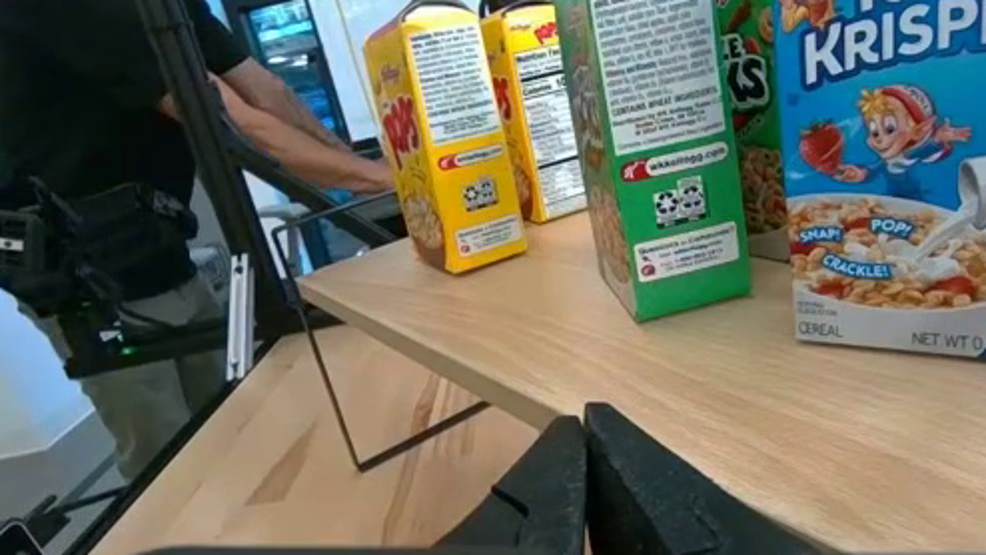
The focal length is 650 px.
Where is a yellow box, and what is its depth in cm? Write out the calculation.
Position in the image: (519, 28)
Opposite edges: (515, 4), (552, 219)
Size in pixels = √((552 − 515)² + (219 − 4)²) = 218 px
Real size ≈ 12.5 cm
Depth = focal length × real size ÷ size in pixels = 650 × 12.5 ÷ 218 = 37.3 cm
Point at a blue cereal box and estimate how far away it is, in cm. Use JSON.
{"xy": [963, 96], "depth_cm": 15.0}
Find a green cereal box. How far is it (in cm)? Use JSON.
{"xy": [751, 80], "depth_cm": 24.1}
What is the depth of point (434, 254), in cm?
35.3
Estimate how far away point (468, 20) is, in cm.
30.2
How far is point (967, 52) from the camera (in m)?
0.146
